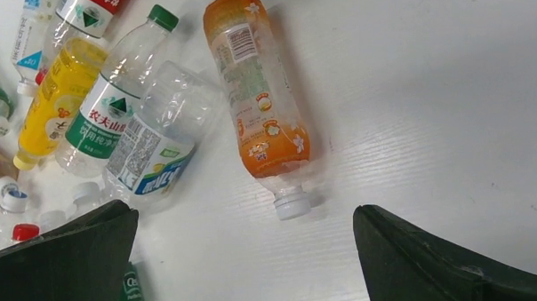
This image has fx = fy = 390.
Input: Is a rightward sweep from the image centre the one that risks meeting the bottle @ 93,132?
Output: no
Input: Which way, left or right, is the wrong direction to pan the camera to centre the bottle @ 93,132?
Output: right
